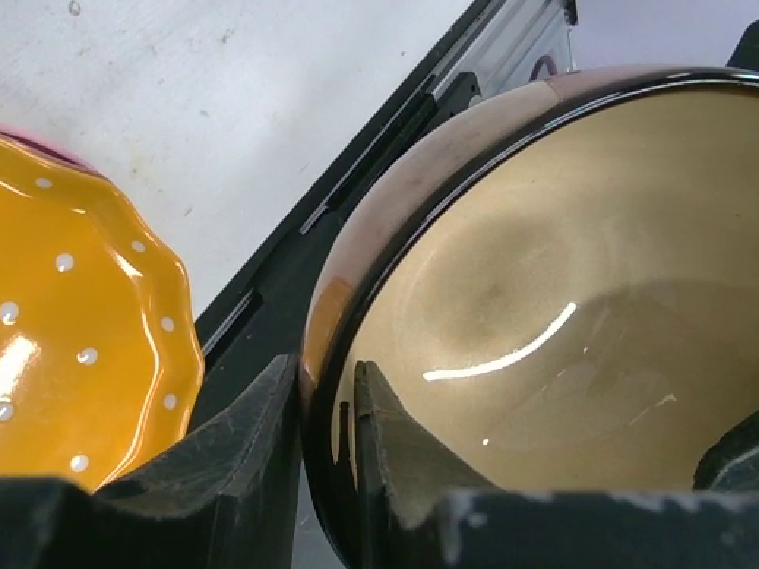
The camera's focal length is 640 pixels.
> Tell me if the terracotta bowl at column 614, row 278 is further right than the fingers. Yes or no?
yes
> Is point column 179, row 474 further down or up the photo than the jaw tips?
In the photo, point column 179, row 474 appears further down.
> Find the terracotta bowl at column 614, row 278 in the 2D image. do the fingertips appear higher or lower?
The fingertips are lower in the 2D image.
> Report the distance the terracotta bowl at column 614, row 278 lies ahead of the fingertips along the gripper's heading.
Something like 31 millimetres.
